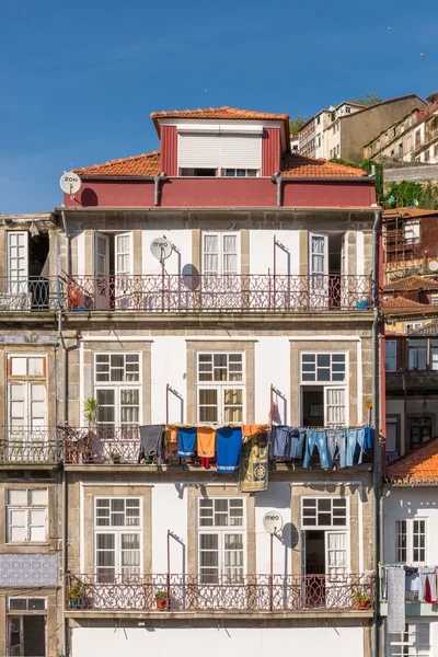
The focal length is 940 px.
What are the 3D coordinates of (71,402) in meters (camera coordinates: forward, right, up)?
(26.09, -4.09, -2.05)

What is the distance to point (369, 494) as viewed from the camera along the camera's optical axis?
25891mm

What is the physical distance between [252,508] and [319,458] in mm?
2297

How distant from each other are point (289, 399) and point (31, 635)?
9.75m

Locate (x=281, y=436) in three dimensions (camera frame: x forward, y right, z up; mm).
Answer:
(25094, 1681, -2880)

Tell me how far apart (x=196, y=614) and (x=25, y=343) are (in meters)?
8.76

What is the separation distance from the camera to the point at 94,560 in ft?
84.6

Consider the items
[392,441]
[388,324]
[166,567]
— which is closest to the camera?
[166,567]

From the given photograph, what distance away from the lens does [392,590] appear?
2511 cm

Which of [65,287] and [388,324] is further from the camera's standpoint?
[388,324]

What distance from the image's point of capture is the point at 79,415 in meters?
26.1

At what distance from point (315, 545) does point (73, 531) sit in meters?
6.91

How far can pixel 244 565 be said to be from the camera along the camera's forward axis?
2573 cm

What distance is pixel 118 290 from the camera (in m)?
26.6

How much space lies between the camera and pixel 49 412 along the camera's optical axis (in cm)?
2619

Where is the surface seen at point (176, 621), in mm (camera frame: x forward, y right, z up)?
(25391, -1139, -7915)

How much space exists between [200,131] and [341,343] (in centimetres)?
721

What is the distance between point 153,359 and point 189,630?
7.39 m

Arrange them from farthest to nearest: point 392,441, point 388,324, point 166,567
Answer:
point 388,324
point 392,441
point 166,567

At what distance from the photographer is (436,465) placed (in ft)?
87.8

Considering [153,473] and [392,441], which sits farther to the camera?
[392,441]

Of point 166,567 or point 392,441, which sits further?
point 392,441

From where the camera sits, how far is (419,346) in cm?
3691
